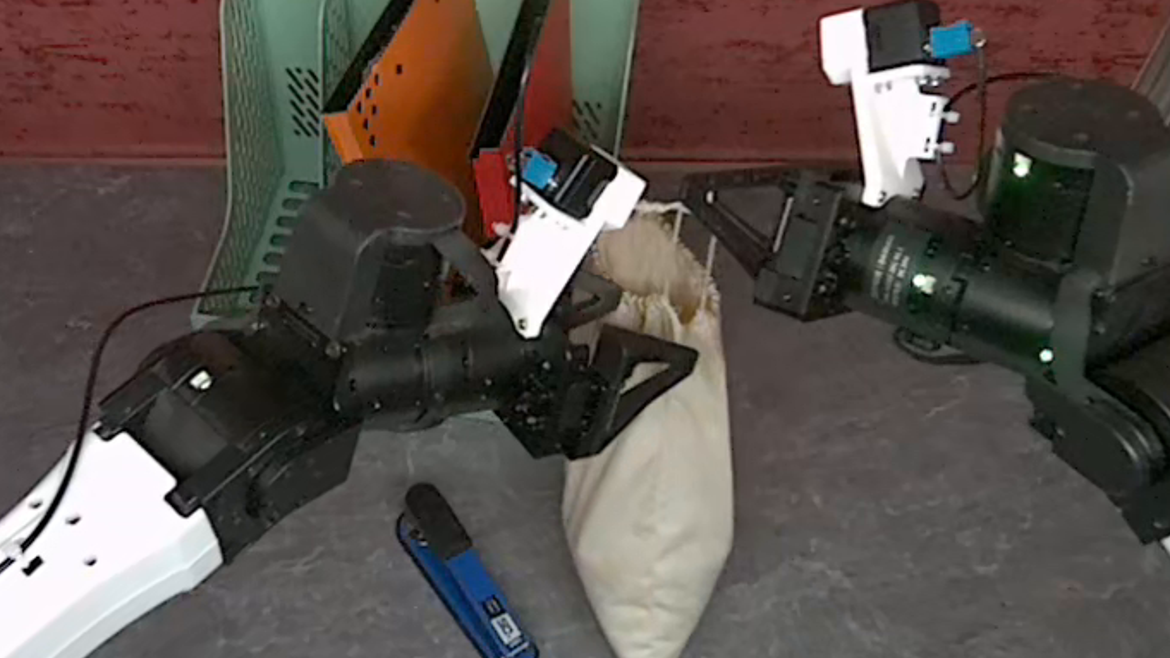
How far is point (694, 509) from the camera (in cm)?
81.2
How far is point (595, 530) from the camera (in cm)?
83.2
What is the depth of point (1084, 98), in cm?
48.6
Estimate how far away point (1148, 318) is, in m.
0.49
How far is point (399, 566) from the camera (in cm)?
96.2
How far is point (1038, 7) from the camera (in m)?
1.12
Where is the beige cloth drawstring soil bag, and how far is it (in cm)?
(650, 502), 80.6 cm
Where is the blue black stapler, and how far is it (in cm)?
(461, 578), 91.3 cm
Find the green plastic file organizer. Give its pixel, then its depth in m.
(296, 16), 1.052 m
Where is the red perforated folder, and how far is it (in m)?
(533, 103), 0.837 m
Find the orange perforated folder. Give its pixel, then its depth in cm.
(430, 79), 95.6 cm
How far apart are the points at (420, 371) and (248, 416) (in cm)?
9.5
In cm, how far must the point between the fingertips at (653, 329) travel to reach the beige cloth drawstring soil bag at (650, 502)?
18.4
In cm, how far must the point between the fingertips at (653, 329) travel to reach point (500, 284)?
10.1
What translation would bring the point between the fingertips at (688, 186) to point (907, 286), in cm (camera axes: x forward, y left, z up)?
-9.6, -7.9, -5.1
